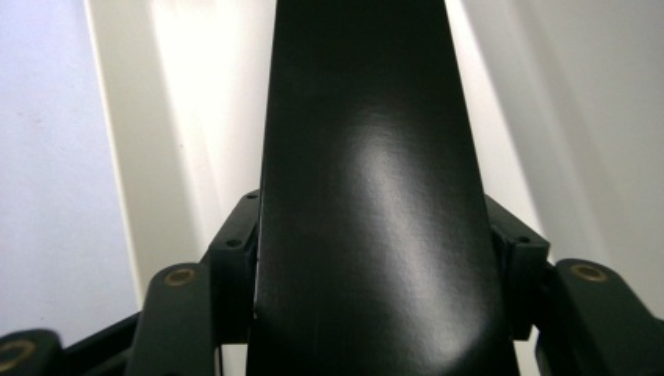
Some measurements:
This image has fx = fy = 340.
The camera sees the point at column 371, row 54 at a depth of 9.1 centimeters.
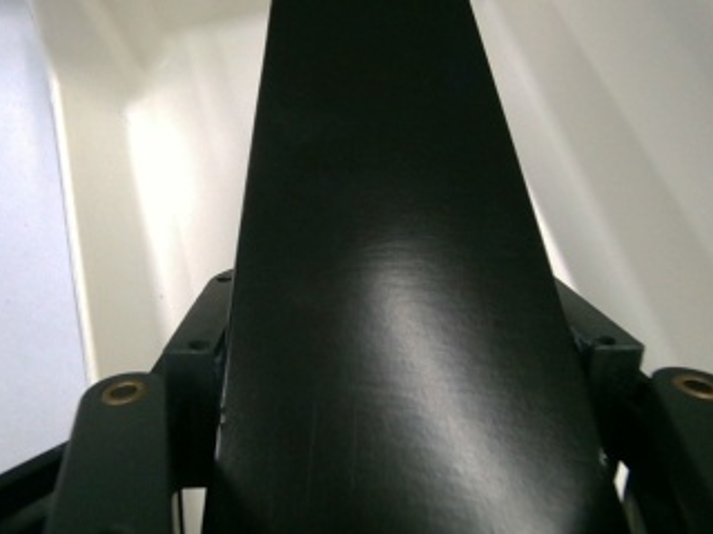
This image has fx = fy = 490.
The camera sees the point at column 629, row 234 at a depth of 19.7 centimeters.
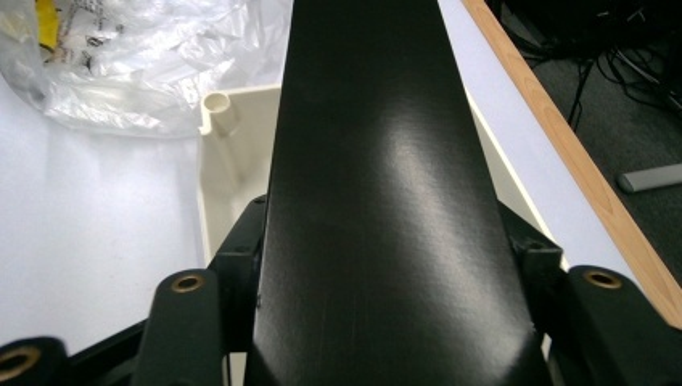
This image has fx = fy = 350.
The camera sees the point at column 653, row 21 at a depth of 146.3 centimeters.
